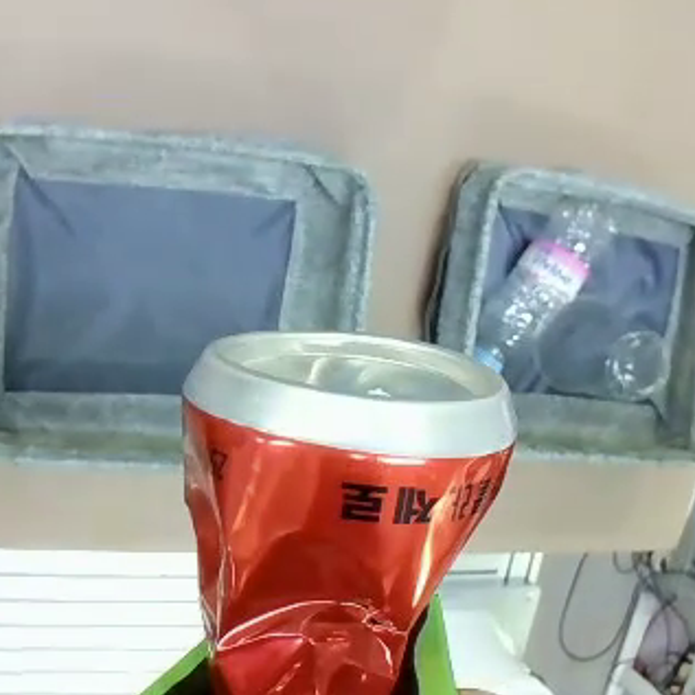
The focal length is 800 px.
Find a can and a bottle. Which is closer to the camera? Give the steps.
Can: pixel (347, 457), depth ≈ 11.0 cm
Bottle: pixel (553, 270), depth ≈ 59.5 cm
Compare the depths: 11.0 < 59.5
Closer: can
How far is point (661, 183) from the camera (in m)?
0.656
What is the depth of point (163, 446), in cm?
59.3
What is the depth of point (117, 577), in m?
0.808
